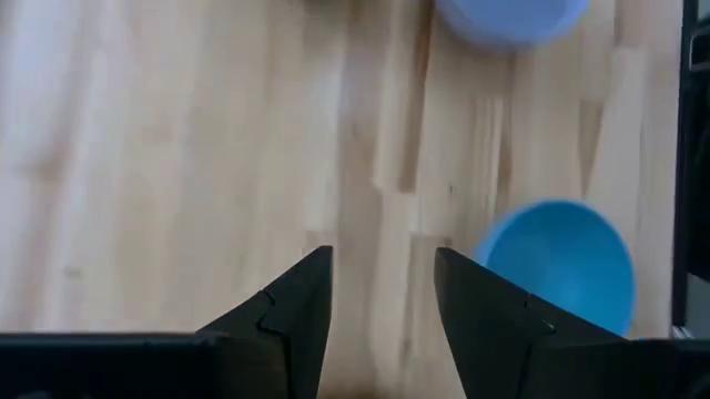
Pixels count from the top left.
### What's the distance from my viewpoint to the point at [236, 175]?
about 32.9 cm

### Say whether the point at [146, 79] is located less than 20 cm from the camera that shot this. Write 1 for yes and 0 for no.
0

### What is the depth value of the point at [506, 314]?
about 6.5 cm

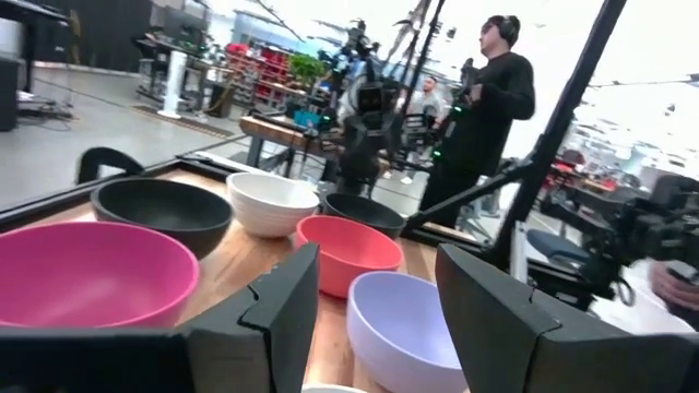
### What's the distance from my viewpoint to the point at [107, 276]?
about 31.5 cm

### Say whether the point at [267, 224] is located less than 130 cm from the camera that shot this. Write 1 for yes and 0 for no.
1

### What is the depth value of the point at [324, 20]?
about 429.8 cm

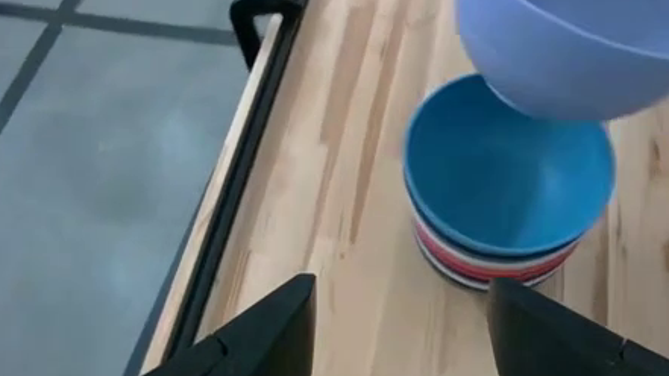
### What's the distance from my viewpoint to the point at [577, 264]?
about 49.8 cm

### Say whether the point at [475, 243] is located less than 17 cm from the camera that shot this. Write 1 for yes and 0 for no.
0

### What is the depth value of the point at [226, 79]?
about 186.5 cm

